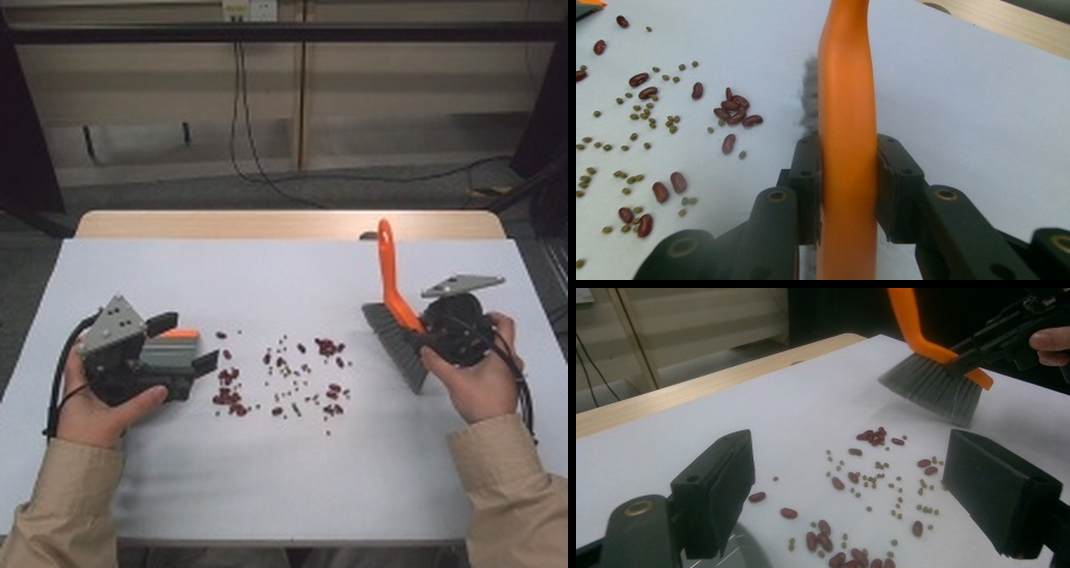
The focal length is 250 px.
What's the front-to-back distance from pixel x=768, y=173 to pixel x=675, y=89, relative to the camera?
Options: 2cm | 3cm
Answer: 3cm
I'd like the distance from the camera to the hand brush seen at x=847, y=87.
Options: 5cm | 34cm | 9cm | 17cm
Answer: 9cm
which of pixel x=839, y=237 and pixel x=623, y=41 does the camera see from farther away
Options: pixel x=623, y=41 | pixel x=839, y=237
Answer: pixel x=623, y=41
